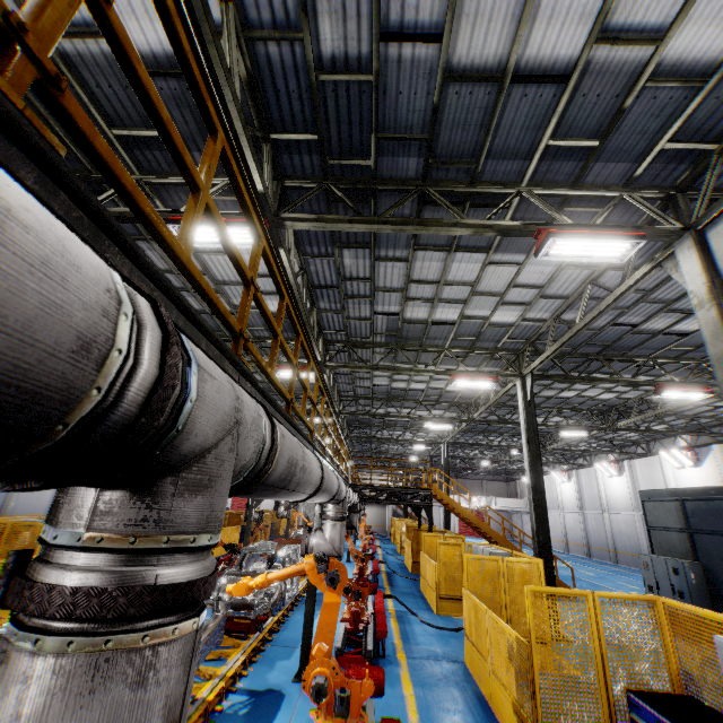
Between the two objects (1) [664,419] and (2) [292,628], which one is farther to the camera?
(1) [664,419]

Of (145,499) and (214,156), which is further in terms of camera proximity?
(214,156)

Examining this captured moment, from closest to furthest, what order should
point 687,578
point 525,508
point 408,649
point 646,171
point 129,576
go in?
point 129,576, point 646,171, point 408,649, point 687,578, point 525,508

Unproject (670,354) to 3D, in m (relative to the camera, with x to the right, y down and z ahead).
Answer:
(11.48, -0.27, 13.44)

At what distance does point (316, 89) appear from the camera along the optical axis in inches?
219

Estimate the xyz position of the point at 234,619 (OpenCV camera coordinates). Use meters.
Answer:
(-3.36, 6.83, 9.56)

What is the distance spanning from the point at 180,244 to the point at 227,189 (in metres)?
6.57

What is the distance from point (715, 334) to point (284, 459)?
7059 mm

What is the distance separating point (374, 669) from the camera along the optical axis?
15.7ft

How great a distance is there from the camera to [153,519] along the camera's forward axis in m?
1.00

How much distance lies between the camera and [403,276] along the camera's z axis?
32.8 ft

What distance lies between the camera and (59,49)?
5332 mm

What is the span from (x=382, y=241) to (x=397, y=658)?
32.2ft

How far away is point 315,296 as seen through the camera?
11.3m

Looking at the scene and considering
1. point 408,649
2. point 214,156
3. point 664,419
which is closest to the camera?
point 214,156

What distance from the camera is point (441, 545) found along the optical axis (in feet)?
42.3

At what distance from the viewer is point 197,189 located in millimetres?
2174

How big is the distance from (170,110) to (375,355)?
1078 cm

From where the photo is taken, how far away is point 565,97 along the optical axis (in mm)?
5438

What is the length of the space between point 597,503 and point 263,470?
40159 millimetres

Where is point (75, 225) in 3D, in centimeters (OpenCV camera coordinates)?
(-100, -48, 127)

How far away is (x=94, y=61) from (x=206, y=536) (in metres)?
7.56

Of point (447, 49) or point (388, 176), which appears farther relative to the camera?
point (388, 176)
